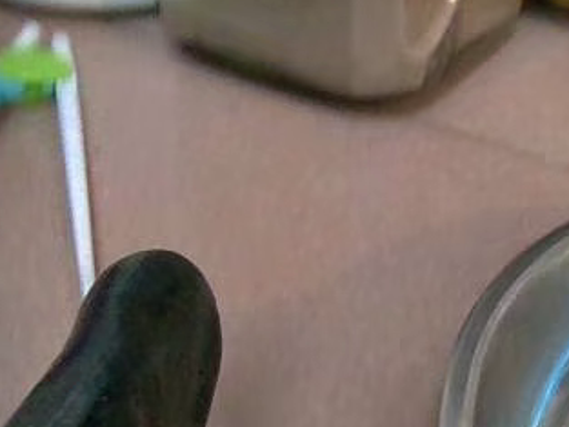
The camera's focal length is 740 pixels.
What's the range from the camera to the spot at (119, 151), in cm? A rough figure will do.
Somewhere near 24 centimeters.
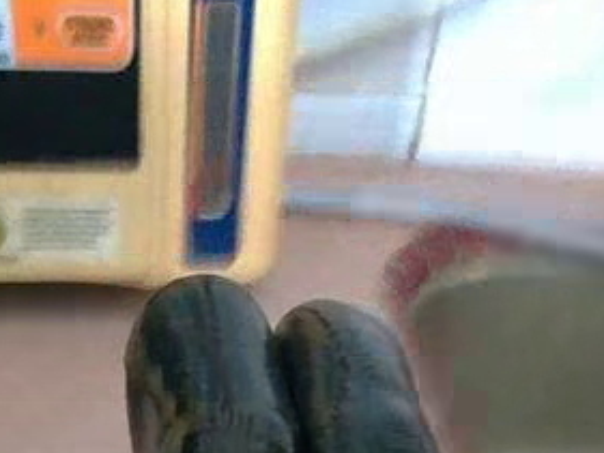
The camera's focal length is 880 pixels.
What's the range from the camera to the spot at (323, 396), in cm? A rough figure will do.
Somewhere near 8 centimeters.
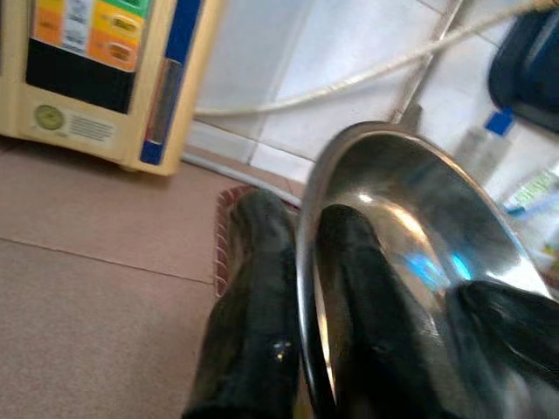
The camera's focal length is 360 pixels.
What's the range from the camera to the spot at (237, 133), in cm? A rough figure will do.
Somewhere near 47 centimeters.
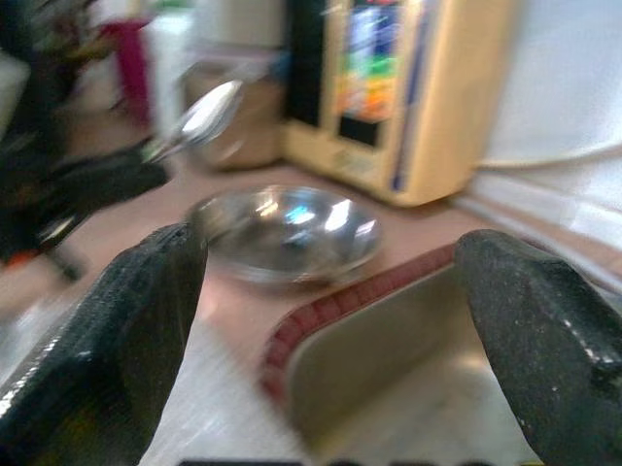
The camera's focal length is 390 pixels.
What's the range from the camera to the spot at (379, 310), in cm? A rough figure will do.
Somewhere near 31 centimeters.
